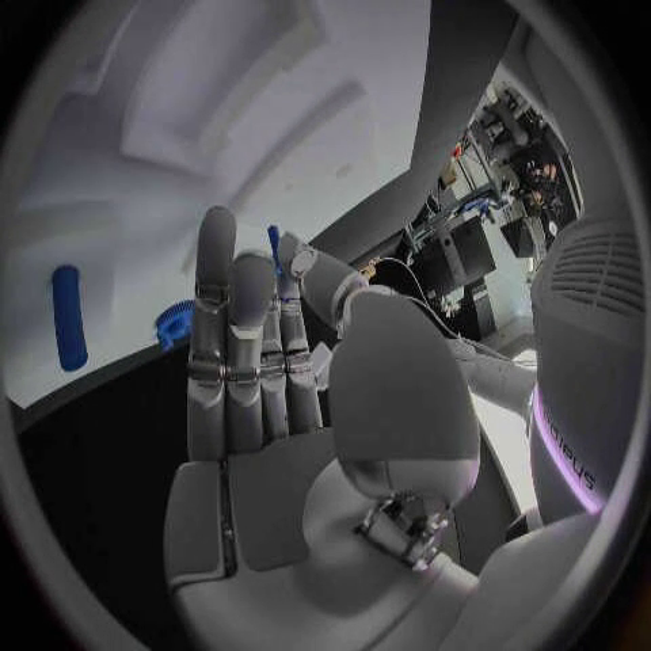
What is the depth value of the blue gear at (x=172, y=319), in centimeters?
From the lens, the blue gear at (x=172, y=319) is about 16.9 centimeters away.
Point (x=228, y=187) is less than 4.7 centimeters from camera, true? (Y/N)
N.
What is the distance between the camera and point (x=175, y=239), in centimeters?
Point (x=175, y=239) appears at a camera distance of 9.9 centimeters.
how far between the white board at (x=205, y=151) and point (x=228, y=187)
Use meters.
A string stretched from the white board at (x=205, y=151) to point (x=228, y=187) would measure 0.031 meters.
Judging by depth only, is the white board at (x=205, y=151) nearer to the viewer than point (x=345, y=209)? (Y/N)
Y.
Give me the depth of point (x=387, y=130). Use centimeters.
From the viewpoint of this photo, point (x=387, y=130) is 11.4 centimeters away.
